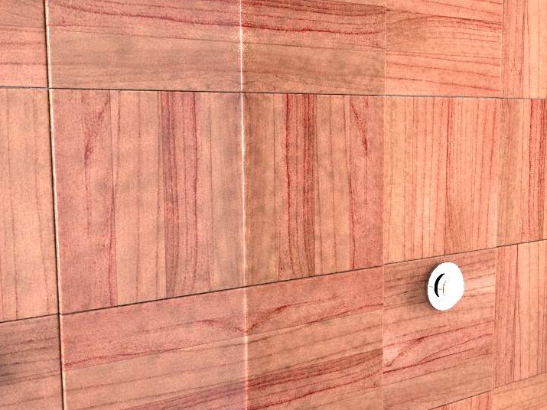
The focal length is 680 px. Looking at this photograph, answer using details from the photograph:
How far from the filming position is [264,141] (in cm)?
104

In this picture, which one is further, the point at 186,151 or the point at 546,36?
the point at 186,151

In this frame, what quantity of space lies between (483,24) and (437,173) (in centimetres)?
16

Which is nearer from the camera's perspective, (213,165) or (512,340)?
(512,340)

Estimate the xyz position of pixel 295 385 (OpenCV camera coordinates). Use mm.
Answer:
(33, 267, 1007)

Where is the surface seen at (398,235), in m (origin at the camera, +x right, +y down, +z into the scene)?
(0.15, 0.03, 0.78)

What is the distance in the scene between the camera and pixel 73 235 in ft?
3.20

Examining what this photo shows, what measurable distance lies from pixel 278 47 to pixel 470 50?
38 centimetres

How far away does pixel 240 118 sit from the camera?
3.57 feet

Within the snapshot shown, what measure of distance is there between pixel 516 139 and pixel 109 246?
2.01ft

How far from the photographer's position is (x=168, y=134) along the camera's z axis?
1031mm

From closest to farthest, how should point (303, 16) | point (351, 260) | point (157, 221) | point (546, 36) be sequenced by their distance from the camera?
point (546, 36) → point (351, 260) → point (303, 16) → point (157, 221)

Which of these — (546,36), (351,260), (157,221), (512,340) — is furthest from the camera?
(157,221)

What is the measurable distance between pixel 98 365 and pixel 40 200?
258mm

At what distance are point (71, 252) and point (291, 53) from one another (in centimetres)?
42

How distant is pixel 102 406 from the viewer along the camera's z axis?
1.02 meters

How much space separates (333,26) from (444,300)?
1.23ft

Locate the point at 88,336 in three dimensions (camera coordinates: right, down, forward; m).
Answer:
(-0.27, 0.19, 1.00)

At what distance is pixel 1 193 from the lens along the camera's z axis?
3.04 ft

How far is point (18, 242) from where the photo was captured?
946mm

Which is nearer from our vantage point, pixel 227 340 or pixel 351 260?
pixel 351 260

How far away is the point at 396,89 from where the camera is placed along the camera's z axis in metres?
0.77

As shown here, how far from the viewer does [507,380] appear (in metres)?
0.66
